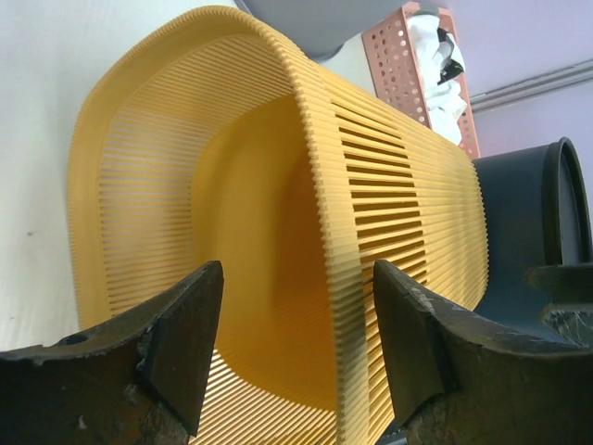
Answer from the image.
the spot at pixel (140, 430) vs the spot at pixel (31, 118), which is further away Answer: the spot at pixel (31, 118)
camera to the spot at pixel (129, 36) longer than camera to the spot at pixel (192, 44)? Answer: yes
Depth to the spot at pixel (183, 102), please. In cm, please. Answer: about 22.3 centimetres
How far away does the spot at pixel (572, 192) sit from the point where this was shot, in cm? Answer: about 47.9 centimetres
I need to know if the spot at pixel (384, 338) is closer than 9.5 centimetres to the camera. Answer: no
